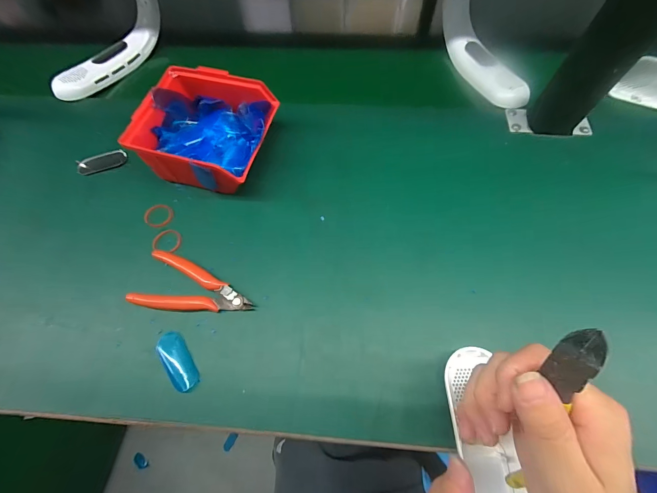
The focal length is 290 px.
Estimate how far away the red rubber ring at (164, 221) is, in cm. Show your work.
Edge pixels: (143, 216), (173, 216)
True span ≈ 3.5 cm
Span in the image = 173 - 143 = 30 px
Distance = focal length × true span / span in the image = 290 × 3.5 / 30 = 33.8 cm
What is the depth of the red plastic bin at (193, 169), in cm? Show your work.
Edge pixels: (143, 98), (259, 151)
True span ≈ 14.8 cm
Span in the image = √((259 - 143)² + (151 - 98)²) = 128 px
Distance = focal length × true span / span in the image = 290 × 14.8 / 128 = 33.5 cm
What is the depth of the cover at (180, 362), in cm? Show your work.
Edge pixels: (164, 333), (191, 390)
True span ≈ 5.9 cm
Span in the image = √((191 - 164)² + (390 - 333)²) = 63 px
Distance = focal length × true span / span in the image = 290 × 5.9 / 63 = 27.2 cm
